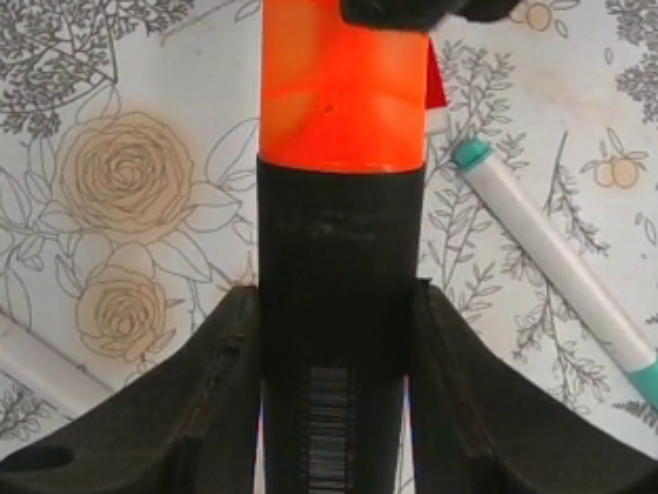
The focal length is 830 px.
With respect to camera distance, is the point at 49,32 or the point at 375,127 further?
the point at 49,32

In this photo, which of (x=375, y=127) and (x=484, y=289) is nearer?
(x=375, y=127)

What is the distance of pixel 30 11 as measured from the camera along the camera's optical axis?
24.6cm

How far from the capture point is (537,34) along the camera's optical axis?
0.28 m

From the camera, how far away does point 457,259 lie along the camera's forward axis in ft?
0.88

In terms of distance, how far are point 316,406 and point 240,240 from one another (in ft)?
0.39

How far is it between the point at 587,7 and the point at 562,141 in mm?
49

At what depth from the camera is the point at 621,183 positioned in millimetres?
279

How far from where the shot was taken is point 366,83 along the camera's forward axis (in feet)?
0.41

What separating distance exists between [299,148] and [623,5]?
0.20 metres

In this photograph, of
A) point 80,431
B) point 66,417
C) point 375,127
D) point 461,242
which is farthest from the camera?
point 461,242

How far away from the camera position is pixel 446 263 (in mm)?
266

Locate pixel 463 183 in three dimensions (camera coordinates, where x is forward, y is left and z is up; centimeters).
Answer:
(26.8, -4.4, 2.1)

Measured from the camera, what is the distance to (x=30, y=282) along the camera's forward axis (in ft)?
0.80

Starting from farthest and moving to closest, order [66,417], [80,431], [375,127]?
[66,417] → [375,127] → [80,431]

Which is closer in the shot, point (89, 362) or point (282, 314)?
point (282, 314)

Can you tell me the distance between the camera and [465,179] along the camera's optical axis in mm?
265

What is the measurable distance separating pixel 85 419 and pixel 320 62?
6.2cm

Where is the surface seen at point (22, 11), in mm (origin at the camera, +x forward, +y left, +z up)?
(246, 92, 71)

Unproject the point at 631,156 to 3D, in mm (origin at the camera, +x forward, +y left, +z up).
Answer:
(280, -104, 31)

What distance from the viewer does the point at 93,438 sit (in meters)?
0.08

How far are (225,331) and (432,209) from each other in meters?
0.16

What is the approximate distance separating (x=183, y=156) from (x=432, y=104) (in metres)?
0.08
